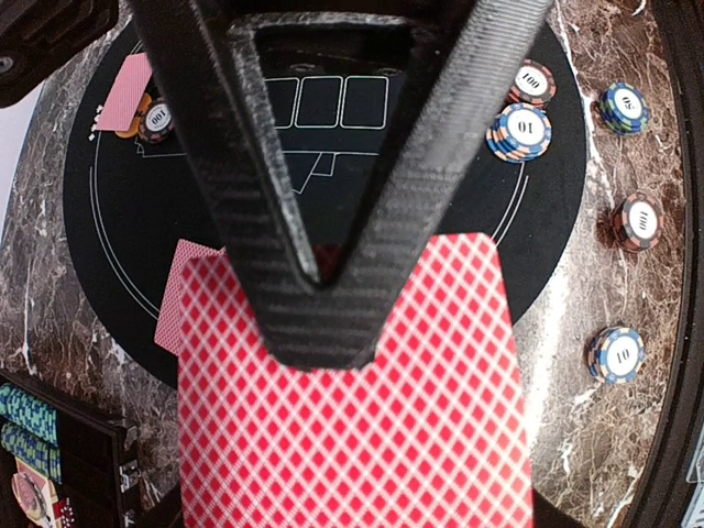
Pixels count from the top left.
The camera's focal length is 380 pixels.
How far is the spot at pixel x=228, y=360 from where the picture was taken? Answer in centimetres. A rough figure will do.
6
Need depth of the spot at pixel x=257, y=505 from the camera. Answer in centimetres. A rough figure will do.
5
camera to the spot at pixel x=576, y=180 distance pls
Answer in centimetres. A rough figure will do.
24
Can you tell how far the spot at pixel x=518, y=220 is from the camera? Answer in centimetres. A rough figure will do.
24
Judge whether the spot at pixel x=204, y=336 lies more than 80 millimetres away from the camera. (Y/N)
N.
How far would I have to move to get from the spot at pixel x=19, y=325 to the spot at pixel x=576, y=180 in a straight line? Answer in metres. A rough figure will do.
0.56
